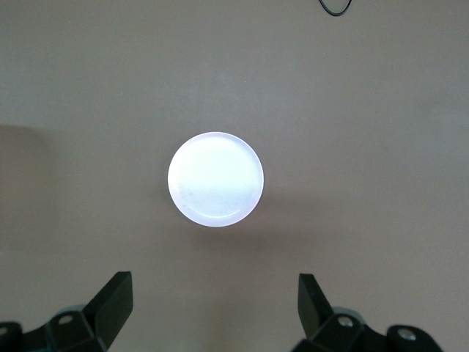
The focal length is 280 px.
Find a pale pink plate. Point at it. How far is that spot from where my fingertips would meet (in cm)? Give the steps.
Where the fingertips would meet: pixel (217, 280), depth ≈ 16.4 cm
Pale pink plate: pixel (216, 180), depth ≈ 56.4 cm
Ahead = object depth - fingertip depth = 56.4 - 16.4 = 40.0 cm
Right of the fingertips ≈ -2.8 cm
Down from the fingertips ≈ -5.4 cm
Distance = √(ahead² + right² + down²) = √(40.0² + (-2.8)² + (-5.4)²) = 40.5 cm
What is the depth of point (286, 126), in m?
0.560
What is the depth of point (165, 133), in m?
0.562
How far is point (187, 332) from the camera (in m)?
0.602
